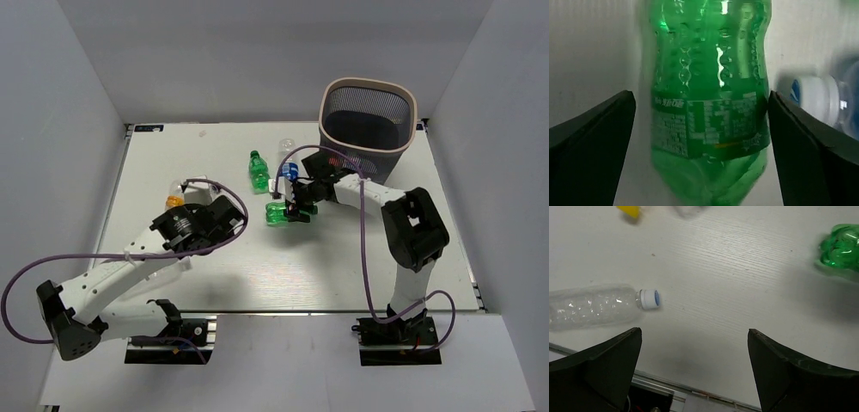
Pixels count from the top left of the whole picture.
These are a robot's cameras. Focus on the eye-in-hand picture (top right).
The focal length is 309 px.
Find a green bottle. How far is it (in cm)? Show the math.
Location: (709, 52)
Endpoints: (650, 99), (767, 99)
Apparent size = 767 − 650 = 117 px
Physical size ≈ 5.4 cm
Depth = focal length × physical size ÷ apparent size = 309 × 5.4 ÷ 117 = 14.3 cm
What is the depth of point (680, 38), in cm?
13.5
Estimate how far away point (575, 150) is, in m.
0.087
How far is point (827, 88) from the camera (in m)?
0.175
